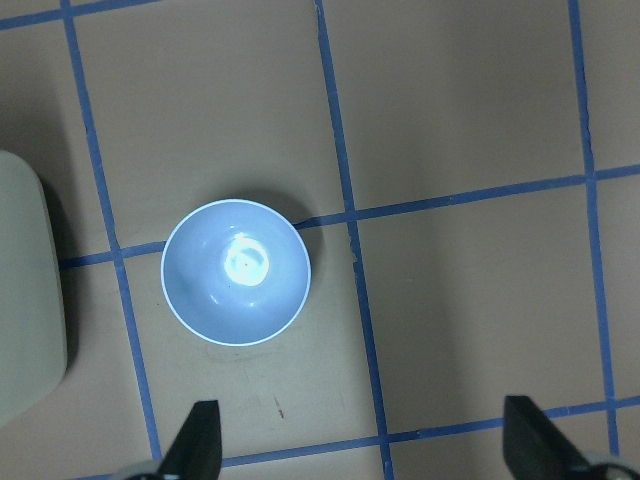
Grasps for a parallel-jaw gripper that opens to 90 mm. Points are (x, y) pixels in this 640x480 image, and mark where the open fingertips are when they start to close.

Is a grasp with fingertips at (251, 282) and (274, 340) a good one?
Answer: Yes

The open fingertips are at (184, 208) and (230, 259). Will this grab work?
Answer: Yes

